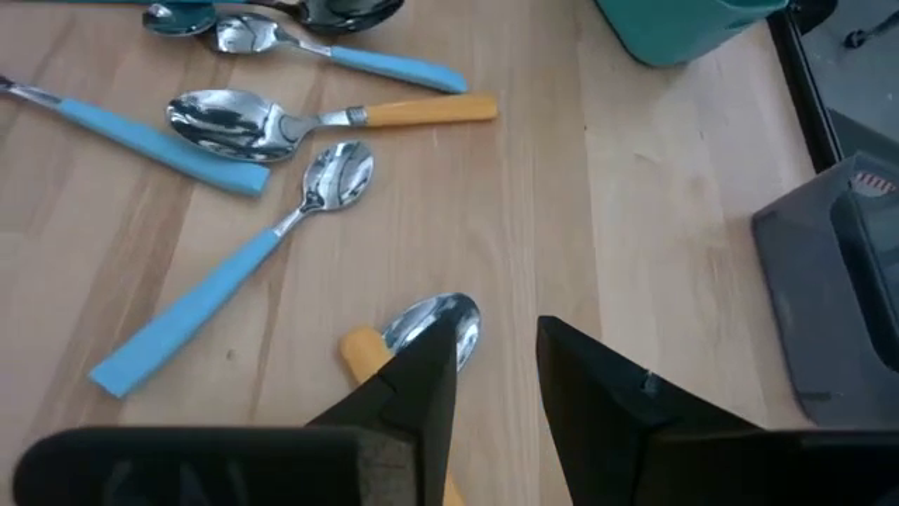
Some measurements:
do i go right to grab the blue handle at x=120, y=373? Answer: no
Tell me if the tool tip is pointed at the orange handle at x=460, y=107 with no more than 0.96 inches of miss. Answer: no
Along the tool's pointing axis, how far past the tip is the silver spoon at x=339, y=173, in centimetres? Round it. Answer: 13
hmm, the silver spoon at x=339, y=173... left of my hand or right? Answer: left
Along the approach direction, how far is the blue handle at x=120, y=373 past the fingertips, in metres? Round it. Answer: 0.04
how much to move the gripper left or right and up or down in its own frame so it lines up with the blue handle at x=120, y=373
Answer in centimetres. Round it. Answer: left 13, down 4
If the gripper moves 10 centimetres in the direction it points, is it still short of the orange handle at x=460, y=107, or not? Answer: yes
